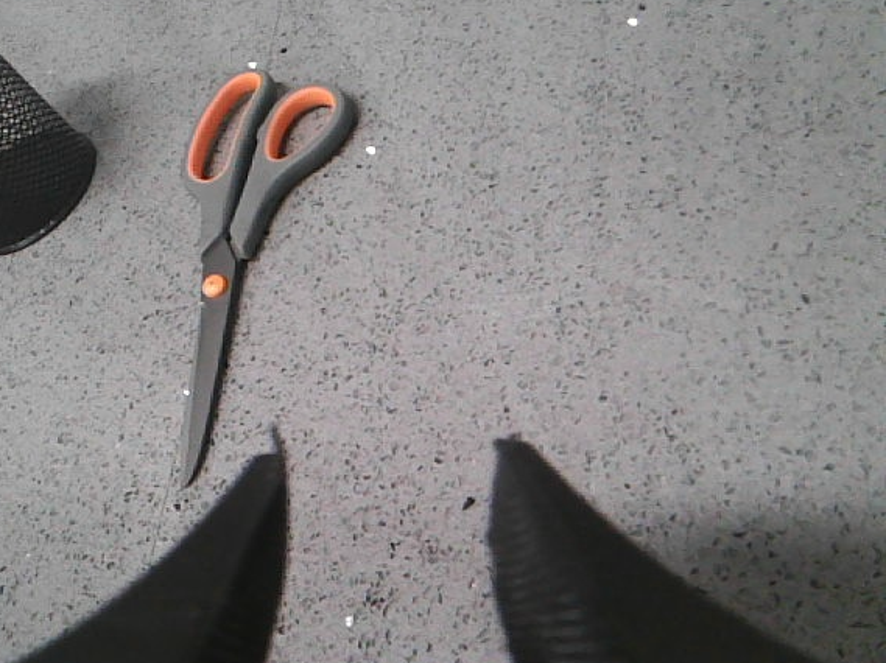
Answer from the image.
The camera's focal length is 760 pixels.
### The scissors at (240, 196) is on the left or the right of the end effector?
left

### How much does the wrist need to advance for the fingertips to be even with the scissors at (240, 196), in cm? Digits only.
23.0

